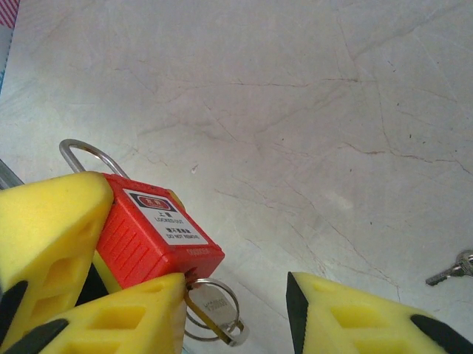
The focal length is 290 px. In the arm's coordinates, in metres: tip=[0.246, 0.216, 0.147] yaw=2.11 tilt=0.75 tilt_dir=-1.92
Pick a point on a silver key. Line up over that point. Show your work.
Silver key: pixel (462, 268)
Going straight down, the gripper lands at: (333, 241)
Error right in the picture ≈ 0.074 m
Error up in the picture ≈ -0.013 m
Picture right, in the arm's axes = (cos(yaw), sin(yaw)) = (cos(2.11), sin(2.11)) = (-0.513, 0.858)
Picture up, in the arm's axes = (-sin(yaw), cos(yaw)) = (-0.858, -0.513)
Move = error right · picture right + error up · picture up = 0.074 · (-0.513, 0.858) + (-0.013) · (-0.858, -0.513) = (-0.027, 0.070) m
Target = tip + move = (0.246, 0.216) + (-0.027, 0.070) = (0.219, 0.286) m
Distance to move = √((-0.027)² + 0.070²) = 0.075 m
Lined up before moving (within 0.02 m)? 0.075 ≥ 0.02, so no
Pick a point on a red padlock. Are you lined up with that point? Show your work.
Red padlock: pixel (150, 240)
Going straight down, the gripper lands at: (333, 241)
Error right in the picture ≈ -0.020 m
Error up in the picture ≈ 0.015 m
Picture right, in the arm's axes = (cos(yaw), sin(yaw)) = (cos(2.11), sin(2.11)) = (-0.513, 0.858)
Picture up, in the arm's axes = (-sin(yaw), cos(yaw)) = (-0.858, -0.513)
Move = error right · picture right + error up · picture up = -0.020 · (-0.513, 0.858) + 0.015 · (-0.858, -0.513) = (-0.003, -0.025) m
Target = tip + move = (0.246, 0.216) + (-0.003, -0.025) = (0.243, 0.191) m
Distance to move = √((-0.003)² + (-0.025)²) = 0.025 m
Lined up (within 0.02 m)? 0.025 ≥ 0.02, so no
